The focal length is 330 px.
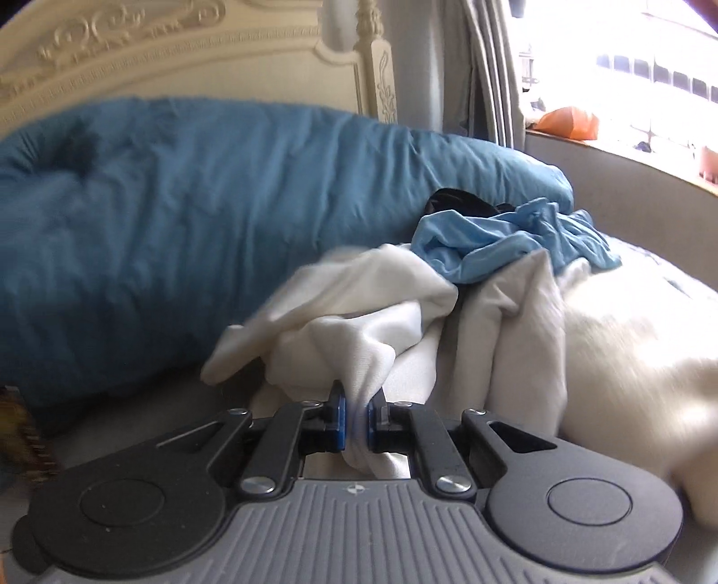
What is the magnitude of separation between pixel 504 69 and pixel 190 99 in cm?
112.5

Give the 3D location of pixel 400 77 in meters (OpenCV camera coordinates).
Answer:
(0.173, -0.915, 1.103)

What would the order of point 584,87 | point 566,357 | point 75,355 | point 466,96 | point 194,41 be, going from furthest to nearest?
1. point 584,87
2. point 466,96
3. point 194,41
4. point 75,355
5. point 566,357

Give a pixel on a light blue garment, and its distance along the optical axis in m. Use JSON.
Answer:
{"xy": [507, 243], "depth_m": 0.253}

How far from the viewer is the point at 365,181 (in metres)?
0.453

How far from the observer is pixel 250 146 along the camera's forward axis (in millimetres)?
414

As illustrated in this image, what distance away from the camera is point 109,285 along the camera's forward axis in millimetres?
287

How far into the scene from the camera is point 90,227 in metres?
0.289

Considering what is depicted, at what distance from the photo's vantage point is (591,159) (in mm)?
997

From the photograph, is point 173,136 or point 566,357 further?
point 173,136

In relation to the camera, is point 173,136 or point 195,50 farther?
point 195,50

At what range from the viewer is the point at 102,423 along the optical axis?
33.0 centimetres

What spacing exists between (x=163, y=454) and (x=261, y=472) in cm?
2.4

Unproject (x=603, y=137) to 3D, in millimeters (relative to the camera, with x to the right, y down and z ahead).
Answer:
(1175, -810, 1120)

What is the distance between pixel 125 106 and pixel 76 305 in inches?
17.50

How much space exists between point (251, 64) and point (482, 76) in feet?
2.702

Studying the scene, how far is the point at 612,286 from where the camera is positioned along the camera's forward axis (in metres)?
0.247

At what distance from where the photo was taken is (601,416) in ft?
0.568

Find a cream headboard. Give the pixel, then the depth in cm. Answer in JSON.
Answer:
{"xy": [180, 50], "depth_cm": 56.6}
